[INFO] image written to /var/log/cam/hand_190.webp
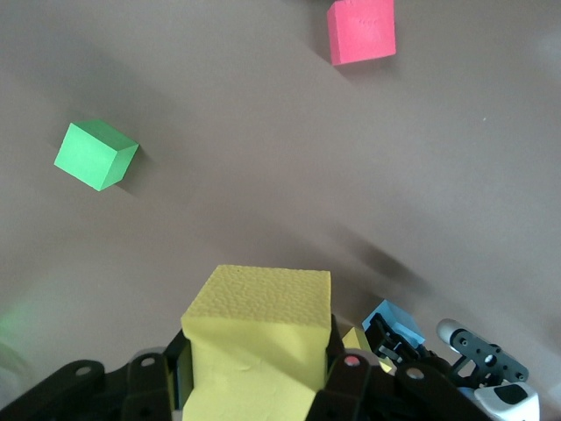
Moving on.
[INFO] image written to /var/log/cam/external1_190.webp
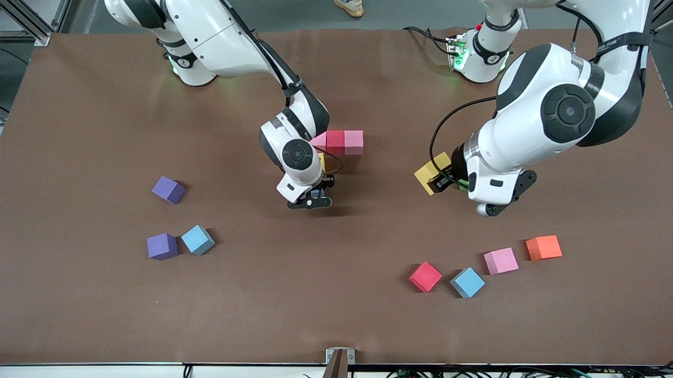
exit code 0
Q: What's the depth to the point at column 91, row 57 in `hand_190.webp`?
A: Roughly 0.422 m.
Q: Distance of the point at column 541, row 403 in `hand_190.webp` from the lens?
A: Roughly 0.644 m.
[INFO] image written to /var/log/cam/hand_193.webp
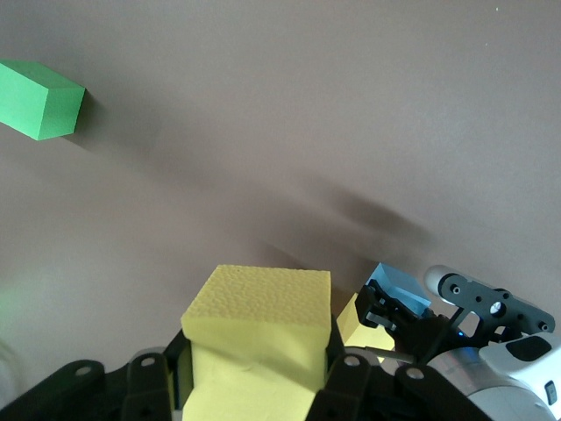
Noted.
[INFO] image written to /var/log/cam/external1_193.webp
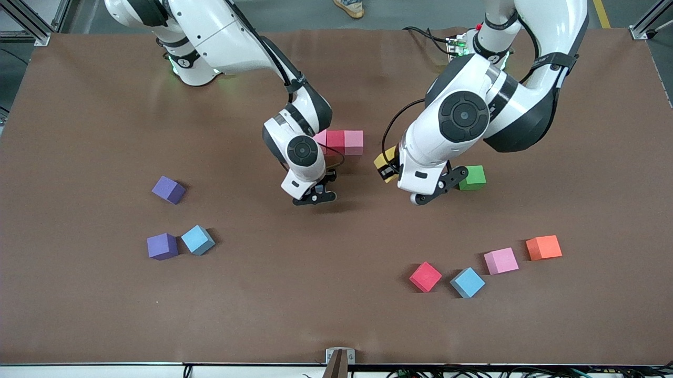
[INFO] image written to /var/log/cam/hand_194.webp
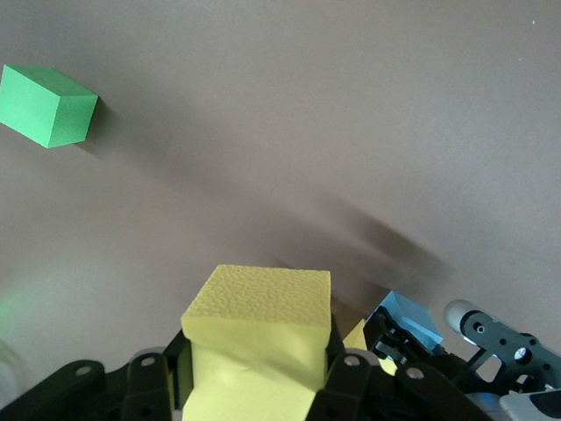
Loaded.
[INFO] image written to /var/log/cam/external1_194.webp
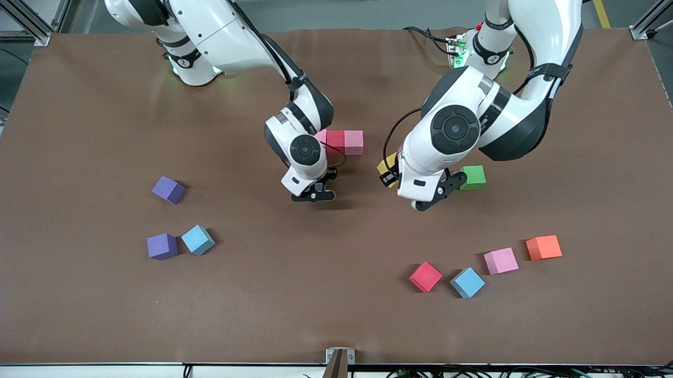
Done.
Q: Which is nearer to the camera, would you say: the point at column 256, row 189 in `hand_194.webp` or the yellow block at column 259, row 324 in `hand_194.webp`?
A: The yellow block at column 259, row 324 in `hand_194.webp`.
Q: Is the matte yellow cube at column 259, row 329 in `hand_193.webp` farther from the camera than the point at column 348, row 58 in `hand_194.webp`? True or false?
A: False.
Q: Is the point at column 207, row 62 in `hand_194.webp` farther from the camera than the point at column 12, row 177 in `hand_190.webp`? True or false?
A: False.
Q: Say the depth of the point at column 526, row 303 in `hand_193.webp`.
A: Roughly 0.264 m.
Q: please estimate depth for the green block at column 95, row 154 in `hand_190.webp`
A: Roughly 0.406 m.
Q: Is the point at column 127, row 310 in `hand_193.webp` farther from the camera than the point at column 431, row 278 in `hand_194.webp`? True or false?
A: True.
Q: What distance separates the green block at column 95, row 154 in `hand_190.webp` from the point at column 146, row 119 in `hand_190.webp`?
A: Roughly 0.083 m.
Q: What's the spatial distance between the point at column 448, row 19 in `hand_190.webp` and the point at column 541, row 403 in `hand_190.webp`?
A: Roughly 0.703 m.
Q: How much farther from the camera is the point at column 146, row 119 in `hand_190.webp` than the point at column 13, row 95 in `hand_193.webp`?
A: 0.102 m.
